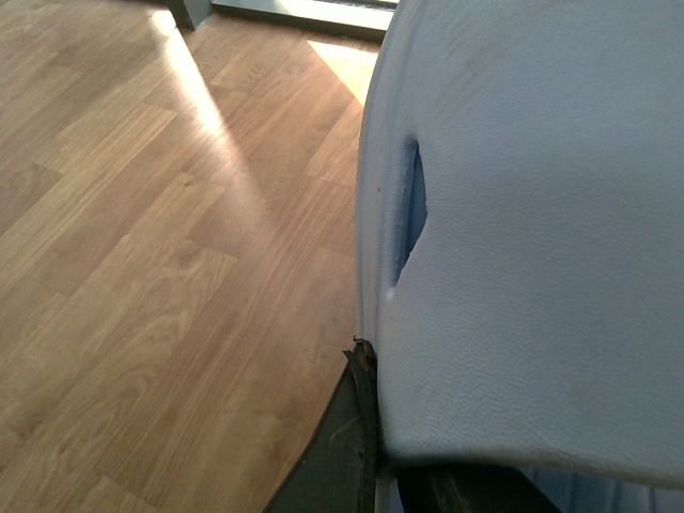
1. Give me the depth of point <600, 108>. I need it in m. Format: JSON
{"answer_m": 0.062}
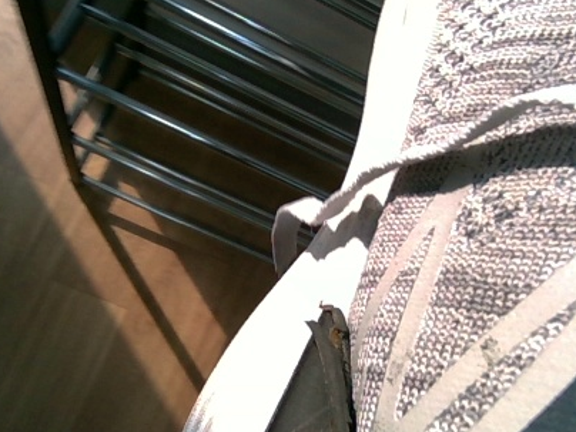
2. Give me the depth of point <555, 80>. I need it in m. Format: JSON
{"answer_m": 0.083}
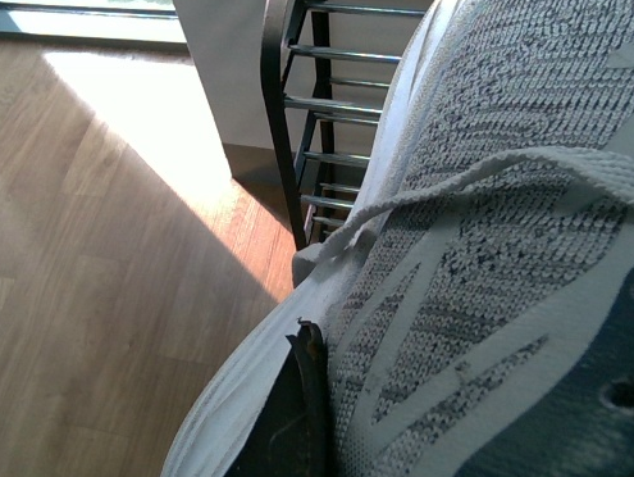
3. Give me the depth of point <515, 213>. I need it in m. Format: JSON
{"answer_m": 0.078}
